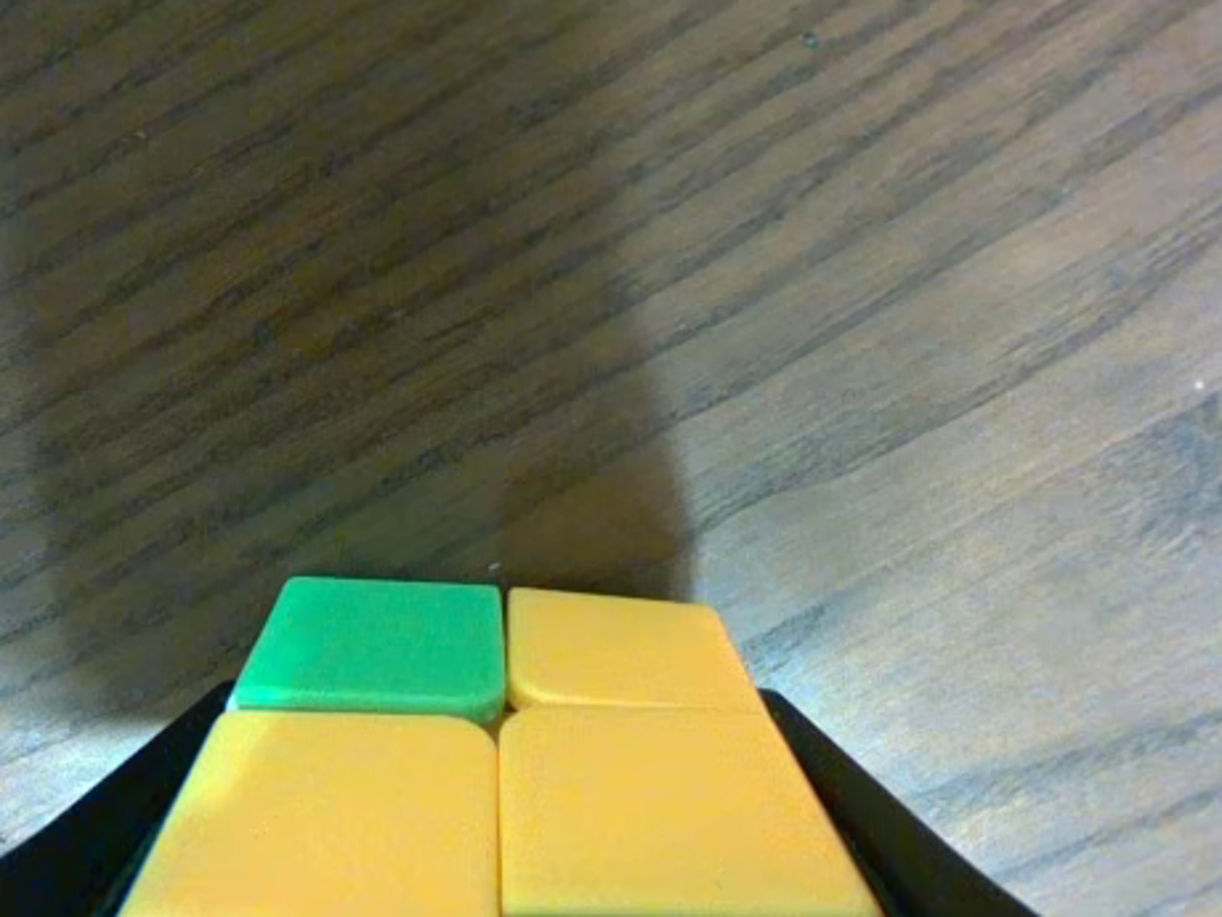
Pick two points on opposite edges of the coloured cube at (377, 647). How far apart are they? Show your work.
True size: about 2.3 cm
Endpoints: (258, 642), (502, 654)
Apparent size = sqrt((502 - 258)^2 + (654 - 642)^2) = 244 px
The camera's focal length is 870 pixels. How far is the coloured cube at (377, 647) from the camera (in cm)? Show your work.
Depth = focal length * true size / apparent size = 870 * 2.3 / 244 = 8.2 cm
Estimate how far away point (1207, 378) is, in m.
0.11
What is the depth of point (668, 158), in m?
0.09
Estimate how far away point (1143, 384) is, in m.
0.11
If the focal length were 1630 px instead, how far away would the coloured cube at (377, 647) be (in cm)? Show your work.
Depth = focal length * true size / apparent size = 1630 * 2.3 / 244 = 15.4 cm
